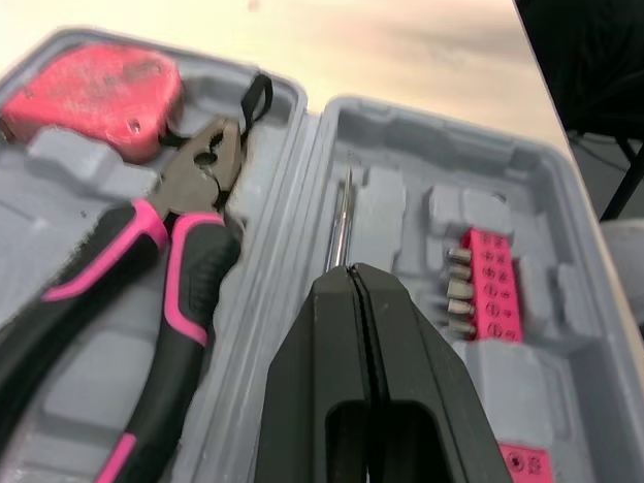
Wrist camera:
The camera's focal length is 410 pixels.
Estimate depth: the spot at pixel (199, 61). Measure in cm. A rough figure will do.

Roughly 19 cm.

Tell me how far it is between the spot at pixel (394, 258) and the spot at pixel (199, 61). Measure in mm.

Roughly 132 mm.

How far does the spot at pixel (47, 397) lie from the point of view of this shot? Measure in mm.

Roughly 109 mm.

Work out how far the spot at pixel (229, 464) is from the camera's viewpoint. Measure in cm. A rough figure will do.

Roughly 10 cm.

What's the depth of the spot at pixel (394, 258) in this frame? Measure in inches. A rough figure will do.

Roughly 6 in.

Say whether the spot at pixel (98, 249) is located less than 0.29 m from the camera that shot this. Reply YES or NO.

YES.

